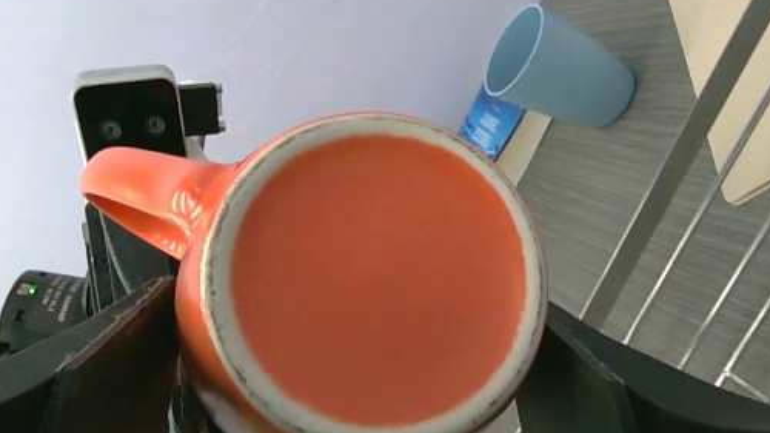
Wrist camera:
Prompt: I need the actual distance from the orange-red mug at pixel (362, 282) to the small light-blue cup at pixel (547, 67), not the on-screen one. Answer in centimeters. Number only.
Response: 40.6

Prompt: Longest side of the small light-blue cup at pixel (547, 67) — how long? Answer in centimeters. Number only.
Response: 11.8

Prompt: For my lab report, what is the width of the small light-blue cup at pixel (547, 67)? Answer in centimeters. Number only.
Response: 6.7

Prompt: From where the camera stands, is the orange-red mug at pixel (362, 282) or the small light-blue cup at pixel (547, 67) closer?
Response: orange-red mug

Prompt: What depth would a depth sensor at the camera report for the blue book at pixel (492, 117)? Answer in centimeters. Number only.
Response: 65.1

